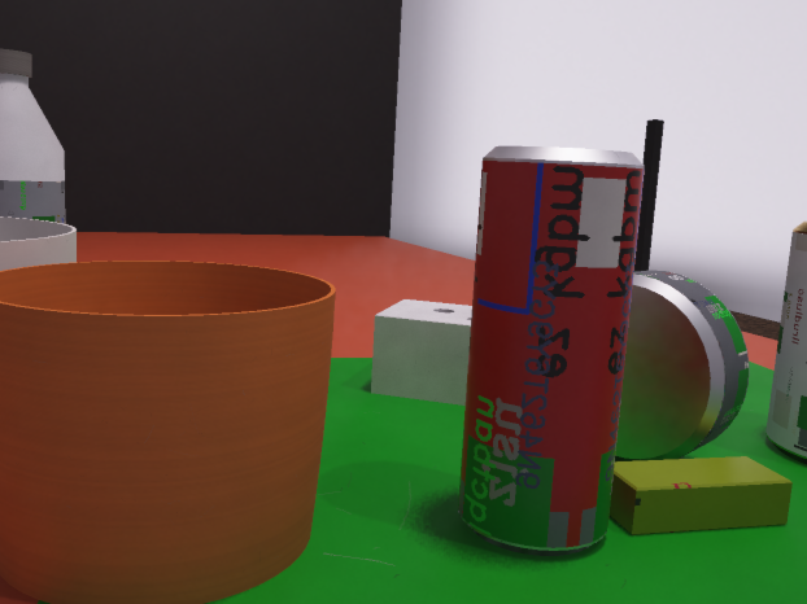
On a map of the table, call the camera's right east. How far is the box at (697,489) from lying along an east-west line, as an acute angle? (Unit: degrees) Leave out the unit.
14
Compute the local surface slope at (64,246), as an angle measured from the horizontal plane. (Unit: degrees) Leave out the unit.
90
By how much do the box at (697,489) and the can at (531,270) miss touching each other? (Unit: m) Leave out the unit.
0.007
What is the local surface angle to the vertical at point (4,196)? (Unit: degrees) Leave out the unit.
0
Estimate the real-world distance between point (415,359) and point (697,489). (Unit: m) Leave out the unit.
0.180
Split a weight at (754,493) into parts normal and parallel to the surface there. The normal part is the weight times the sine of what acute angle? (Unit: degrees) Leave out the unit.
0
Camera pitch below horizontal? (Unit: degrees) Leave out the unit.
10
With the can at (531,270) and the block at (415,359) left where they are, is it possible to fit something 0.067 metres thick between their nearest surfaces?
yes
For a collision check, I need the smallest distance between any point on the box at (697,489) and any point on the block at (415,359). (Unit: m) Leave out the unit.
0.123
